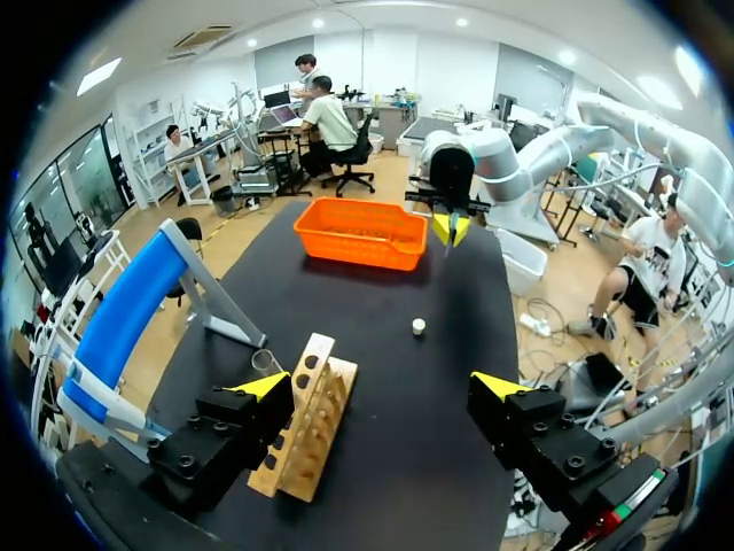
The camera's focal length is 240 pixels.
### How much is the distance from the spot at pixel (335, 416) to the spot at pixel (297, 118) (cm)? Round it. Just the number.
281

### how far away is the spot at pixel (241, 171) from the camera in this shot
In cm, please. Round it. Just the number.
217

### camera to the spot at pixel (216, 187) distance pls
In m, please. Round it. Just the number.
2.77

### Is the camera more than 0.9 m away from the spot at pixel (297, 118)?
Yes.

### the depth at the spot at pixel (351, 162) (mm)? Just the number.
2042

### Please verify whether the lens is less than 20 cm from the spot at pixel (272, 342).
No.

